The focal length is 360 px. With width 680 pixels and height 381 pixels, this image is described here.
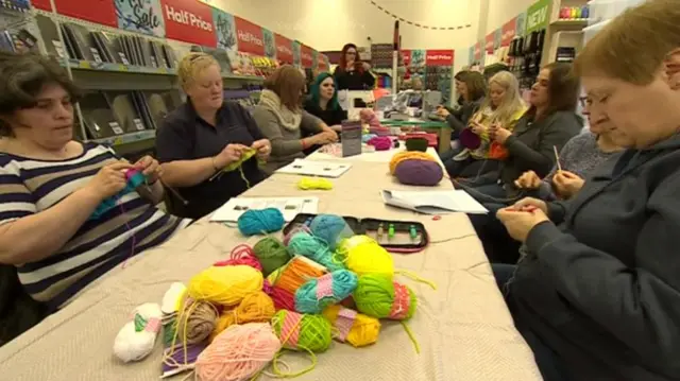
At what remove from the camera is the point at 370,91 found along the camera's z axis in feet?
13.7

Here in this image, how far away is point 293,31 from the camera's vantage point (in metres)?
8.73

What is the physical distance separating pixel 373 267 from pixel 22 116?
3.59 feet

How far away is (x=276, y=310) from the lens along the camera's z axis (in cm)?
64

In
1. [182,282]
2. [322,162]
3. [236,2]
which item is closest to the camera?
[182,282]

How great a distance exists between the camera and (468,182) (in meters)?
2.62

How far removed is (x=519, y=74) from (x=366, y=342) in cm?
493

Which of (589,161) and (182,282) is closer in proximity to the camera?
(182,282)

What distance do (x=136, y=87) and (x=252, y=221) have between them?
2454 mm

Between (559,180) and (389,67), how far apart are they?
289 inches

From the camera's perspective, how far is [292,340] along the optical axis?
58 centimetres

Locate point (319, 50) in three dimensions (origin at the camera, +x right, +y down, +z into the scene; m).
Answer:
(-0.51, -3.44, 8.88)

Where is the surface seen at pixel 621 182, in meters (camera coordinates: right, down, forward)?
(0.53, -0.02, 0.69)

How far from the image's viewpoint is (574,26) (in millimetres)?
3777

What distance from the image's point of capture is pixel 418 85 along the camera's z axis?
608 centimetres

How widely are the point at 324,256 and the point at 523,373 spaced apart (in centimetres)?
38

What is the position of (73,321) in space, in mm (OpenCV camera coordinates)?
(-499, 245, 678)

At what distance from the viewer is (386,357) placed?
23.0 inches

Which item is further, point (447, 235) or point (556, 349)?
point (447, 235)

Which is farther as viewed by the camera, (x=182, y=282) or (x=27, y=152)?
(x=27, y=152)

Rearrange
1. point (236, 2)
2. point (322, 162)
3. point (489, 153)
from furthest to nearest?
point (236, 2) > point (489, 153) > point (322, 162)

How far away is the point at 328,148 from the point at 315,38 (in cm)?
722

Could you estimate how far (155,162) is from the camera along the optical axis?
1.30 metres
